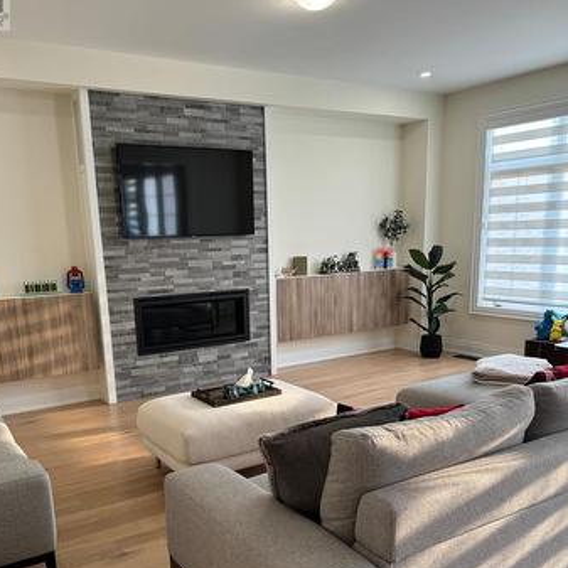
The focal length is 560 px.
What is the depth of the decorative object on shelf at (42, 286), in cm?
472.7
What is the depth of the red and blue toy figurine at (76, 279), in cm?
477.7
